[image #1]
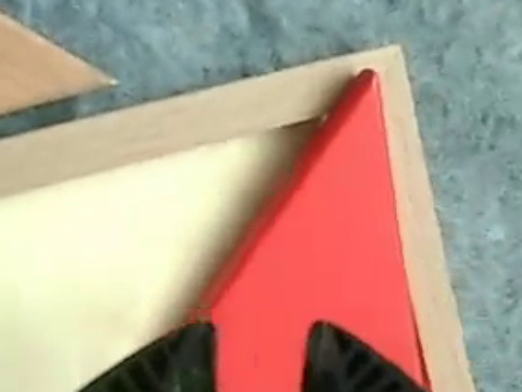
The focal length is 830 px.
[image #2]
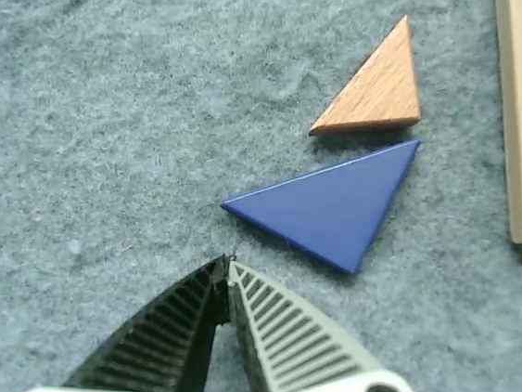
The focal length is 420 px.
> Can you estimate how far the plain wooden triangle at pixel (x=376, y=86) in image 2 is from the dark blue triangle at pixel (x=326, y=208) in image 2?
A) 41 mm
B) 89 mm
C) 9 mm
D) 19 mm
A
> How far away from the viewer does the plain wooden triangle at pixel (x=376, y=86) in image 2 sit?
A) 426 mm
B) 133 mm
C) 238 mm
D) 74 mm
B
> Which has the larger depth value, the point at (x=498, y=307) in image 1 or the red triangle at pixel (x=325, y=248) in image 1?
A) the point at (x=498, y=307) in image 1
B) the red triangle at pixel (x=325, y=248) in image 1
A
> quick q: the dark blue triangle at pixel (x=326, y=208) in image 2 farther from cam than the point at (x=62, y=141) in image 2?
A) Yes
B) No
B
